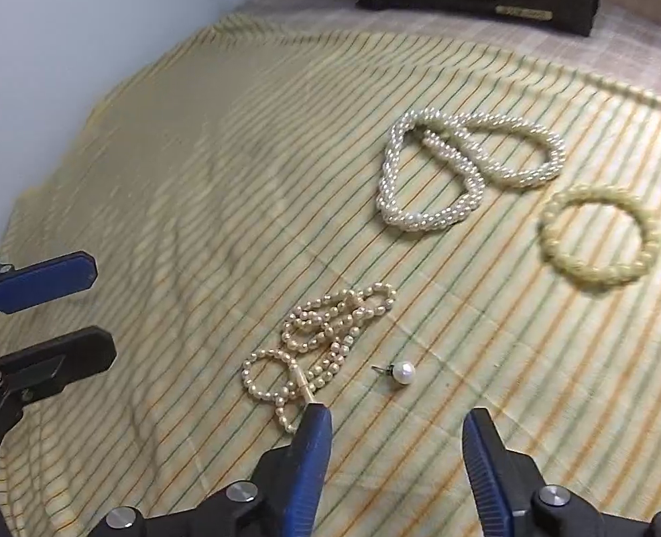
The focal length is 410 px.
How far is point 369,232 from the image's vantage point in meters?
0.203

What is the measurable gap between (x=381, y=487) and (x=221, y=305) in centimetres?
12.0

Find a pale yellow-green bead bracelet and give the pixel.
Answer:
[599, 233]

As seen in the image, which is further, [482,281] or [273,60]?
[273,60]

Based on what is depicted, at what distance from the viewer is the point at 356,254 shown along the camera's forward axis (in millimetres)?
197

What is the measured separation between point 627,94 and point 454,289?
0.184 m

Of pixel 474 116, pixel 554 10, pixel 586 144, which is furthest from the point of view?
pixel 554 10

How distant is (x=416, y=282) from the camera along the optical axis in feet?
0.587

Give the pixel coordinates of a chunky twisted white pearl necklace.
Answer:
(456, 169)

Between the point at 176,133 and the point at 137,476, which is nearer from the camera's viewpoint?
the point at 137,476

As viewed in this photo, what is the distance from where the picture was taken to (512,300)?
0.523 ft

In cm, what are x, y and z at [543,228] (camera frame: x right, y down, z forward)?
(9.6, -2.0, 17.0)

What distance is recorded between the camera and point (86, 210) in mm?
311

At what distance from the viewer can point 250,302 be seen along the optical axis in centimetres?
20.3

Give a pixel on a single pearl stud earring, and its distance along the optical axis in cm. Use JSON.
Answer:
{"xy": [403, 372], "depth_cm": 15.4}

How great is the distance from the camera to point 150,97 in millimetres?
372

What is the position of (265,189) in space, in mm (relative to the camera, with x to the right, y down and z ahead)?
(-40, -47, 243)

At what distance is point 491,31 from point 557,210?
199 mm

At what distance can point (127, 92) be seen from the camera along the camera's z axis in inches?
15.63

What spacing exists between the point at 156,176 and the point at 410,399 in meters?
0.247
